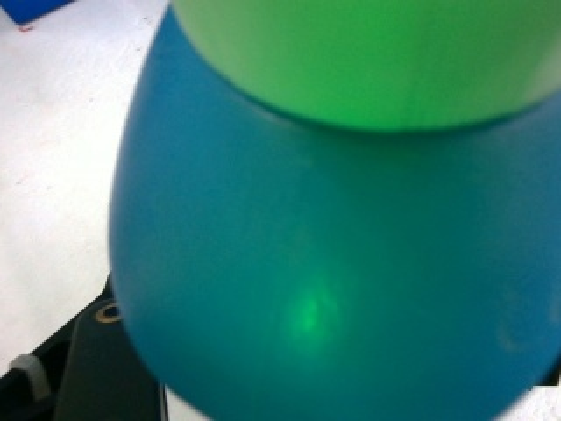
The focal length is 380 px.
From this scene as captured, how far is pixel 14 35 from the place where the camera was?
1.017 ft

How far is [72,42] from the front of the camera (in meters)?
0.300

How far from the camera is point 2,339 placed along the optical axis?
0.203m

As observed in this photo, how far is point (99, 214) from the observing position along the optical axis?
0.229m

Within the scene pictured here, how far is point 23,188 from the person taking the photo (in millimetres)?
244

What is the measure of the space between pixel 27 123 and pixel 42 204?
0.224 feet

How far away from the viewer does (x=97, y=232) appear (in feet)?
0.735

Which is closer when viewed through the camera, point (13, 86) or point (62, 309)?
point (62, 309)

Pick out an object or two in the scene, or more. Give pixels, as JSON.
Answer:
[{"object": "bottle", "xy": [365, 290]}]

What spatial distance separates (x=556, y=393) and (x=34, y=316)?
0.254m

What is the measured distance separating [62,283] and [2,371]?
0.046m

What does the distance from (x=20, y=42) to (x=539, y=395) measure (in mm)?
403

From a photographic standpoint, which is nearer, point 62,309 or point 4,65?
point 62,309

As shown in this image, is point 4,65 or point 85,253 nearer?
point 85,253

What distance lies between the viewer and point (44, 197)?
23.9cm

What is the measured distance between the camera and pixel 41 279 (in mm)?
215

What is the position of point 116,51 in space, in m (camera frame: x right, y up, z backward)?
(-0.120, 0.117, -0.290)

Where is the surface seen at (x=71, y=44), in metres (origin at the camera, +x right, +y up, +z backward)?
(-0.156, 0.124, -0.299)
